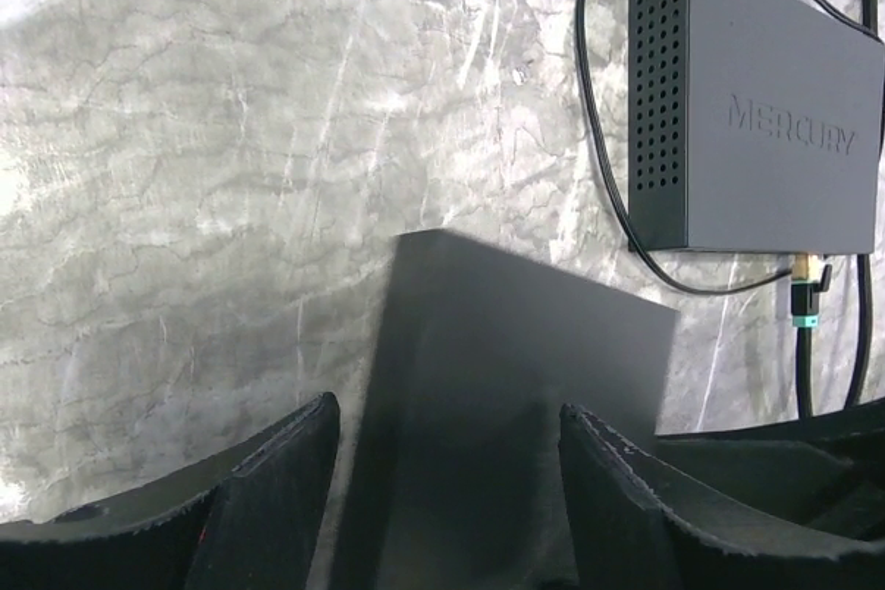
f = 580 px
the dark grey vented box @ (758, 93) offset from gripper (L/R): 113 millimetres to the right
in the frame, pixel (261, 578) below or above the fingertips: below
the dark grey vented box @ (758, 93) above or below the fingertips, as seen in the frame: above
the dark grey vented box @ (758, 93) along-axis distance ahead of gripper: 129 millimetres
